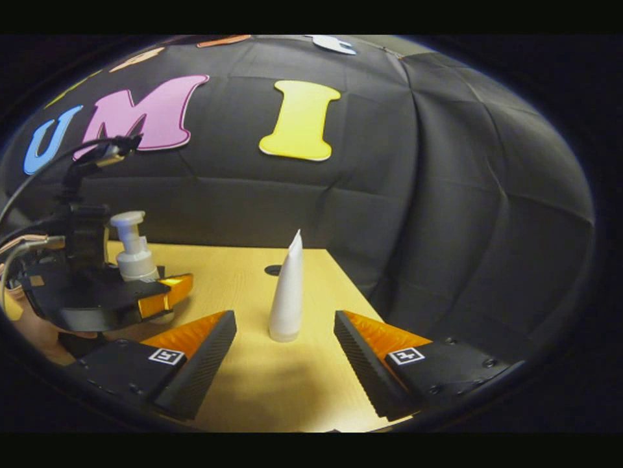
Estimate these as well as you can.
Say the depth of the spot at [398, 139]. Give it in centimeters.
45.6 centimeters, roughly.

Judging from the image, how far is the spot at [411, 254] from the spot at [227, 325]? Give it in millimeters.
About 616 millimeters.

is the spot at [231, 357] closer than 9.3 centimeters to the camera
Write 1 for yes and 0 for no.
0

